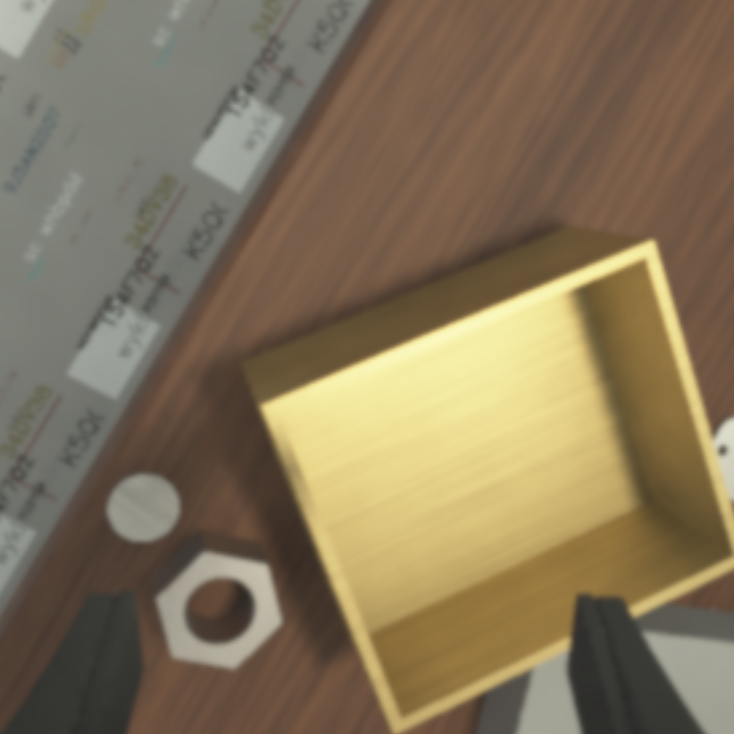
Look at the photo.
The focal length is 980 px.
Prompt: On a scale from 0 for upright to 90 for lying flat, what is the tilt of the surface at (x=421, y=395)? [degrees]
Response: 90 deg

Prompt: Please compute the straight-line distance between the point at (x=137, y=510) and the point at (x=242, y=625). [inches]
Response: 2 inches

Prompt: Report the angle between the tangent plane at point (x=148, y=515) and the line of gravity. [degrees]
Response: 90 deg

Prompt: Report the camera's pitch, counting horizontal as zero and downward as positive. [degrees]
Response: 71 deg

